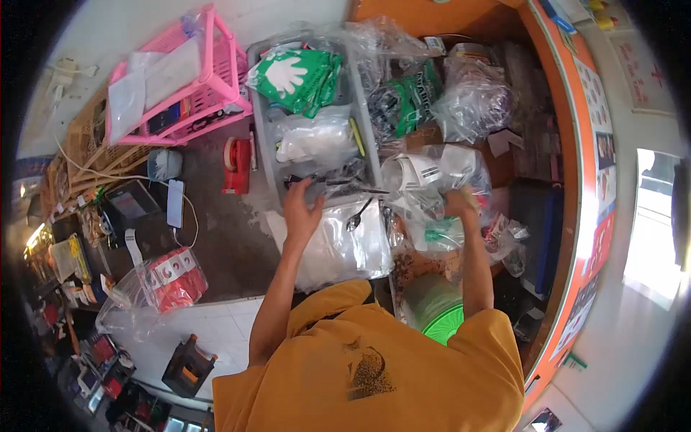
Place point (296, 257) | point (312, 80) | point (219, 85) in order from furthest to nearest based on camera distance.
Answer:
point (312, 80), point (296, 257), point (219, 85)

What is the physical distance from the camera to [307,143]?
545mm

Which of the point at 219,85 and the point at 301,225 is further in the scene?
the point at 301,225

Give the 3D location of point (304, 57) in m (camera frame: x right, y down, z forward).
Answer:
(-0.121, -0.406, 0.458)

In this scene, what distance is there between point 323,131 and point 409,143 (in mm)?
262

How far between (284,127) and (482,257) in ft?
1.956

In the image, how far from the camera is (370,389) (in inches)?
7.59

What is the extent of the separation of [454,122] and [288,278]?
544 millimetres

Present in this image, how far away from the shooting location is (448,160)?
57.5 cm

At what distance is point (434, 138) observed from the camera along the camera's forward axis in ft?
2.172

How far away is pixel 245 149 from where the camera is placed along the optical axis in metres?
0.567

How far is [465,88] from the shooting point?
45.7 cm

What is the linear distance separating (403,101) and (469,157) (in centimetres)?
25.3

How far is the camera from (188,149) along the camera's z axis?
0.553m

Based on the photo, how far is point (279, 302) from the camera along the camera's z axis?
0.387 m

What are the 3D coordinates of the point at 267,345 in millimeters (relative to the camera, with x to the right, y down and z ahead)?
(-166, 257, 359)

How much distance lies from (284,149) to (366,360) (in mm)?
542

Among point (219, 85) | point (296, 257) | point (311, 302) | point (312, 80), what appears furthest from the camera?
point (311, 302)

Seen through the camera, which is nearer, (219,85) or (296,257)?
(219,85)

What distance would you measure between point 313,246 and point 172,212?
505 mm

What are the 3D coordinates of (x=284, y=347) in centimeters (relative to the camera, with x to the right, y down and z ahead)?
(-11.9, 23.5, 33.1)

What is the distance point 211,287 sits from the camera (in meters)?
0.644
